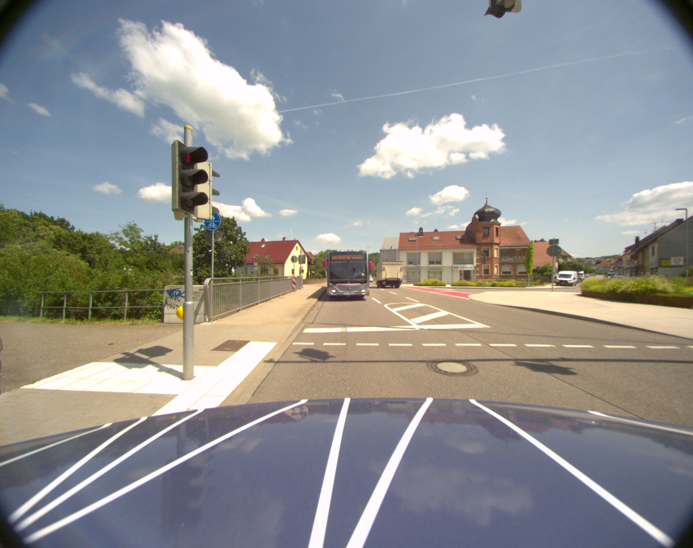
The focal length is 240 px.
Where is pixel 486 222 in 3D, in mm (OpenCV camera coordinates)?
(21828, -8479, 38290)

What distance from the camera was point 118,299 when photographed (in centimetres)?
919

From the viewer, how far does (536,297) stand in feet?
48.9

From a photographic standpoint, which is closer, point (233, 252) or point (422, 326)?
point (422, 326)

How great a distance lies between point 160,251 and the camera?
139 feet

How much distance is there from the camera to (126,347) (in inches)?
210

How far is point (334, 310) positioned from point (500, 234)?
125ft

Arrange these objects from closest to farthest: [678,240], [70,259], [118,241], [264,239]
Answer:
[70,259]
[678,240]
[118,241]
[264,239]

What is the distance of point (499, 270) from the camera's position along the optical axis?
39.1 meters

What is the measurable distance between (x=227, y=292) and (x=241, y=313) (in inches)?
66.1

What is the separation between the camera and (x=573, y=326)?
7275mm

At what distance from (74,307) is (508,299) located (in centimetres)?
2142

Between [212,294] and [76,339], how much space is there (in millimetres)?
3191

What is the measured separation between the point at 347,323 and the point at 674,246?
4729 cm

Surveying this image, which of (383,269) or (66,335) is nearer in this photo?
(66,335)

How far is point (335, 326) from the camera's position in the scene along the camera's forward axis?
799 centimetres

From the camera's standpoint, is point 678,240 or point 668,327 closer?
point 668,327

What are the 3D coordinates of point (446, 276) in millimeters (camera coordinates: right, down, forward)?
(16375, 16, 40446)

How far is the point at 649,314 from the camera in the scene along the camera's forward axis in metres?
8.54

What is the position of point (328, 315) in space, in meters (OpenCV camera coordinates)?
(-0.83, 1.64, 10.43)

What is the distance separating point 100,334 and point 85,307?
4221 millimetres

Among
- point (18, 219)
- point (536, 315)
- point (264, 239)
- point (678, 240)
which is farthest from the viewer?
point (264, 239)

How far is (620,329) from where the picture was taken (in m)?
6.41
